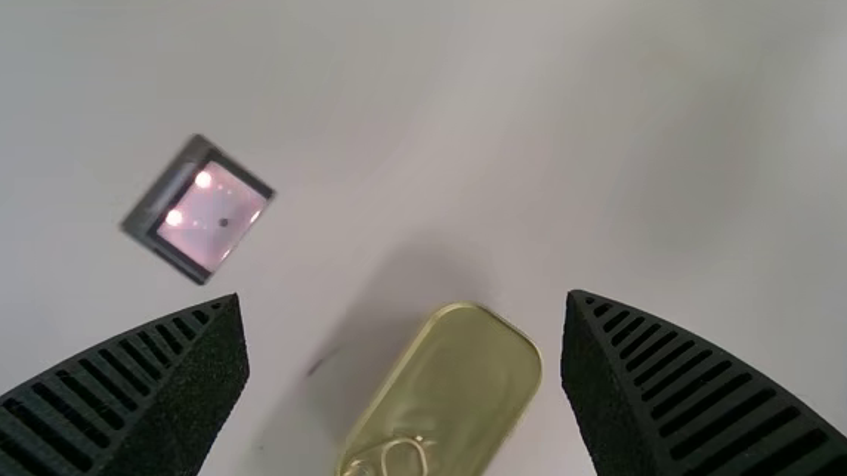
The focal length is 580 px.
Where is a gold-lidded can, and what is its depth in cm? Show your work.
Position in the image: (478, 386)
Edge pixels: (383, 385), (493, 459)
Apparent span = √((493 - 383)² + (459 - 385)²) = 133 px
Actual span ≈ 6.0 cm
Depth = focal length × actual span / apparent span = 580 × 6.0 / 133 = 26.2 cm
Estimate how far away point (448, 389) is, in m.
0.256
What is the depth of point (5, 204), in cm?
27.7
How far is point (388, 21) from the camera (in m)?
0.299
